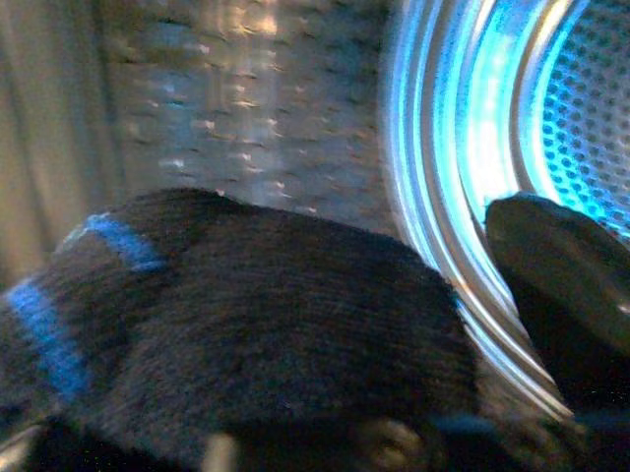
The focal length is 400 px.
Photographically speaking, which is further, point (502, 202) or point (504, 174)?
point (504, 174)

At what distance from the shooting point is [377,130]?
1.363 ft

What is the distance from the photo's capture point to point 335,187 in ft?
1.34

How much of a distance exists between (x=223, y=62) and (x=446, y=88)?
224 mm

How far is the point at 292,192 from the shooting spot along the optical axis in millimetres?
381

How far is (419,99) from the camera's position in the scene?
0.41 m

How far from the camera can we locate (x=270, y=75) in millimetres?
344

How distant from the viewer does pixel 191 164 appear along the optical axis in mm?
320

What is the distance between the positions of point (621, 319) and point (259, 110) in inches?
12.65

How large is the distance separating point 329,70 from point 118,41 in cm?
18.5

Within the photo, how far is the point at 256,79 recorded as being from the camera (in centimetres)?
33.9

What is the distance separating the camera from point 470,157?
421 mm

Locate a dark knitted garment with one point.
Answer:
(266, 306)

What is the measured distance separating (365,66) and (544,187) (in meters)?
0.23

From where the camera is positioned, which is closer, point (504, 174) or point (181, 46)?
point (181, 46)

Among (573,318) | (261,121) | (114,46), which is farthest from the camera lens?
(261,121)

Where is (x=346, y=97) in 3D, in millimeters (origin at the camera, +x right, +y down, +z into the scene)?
(31, -131, 391)

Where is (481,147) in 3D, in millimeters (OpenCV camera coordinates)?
(175, -87, 418)
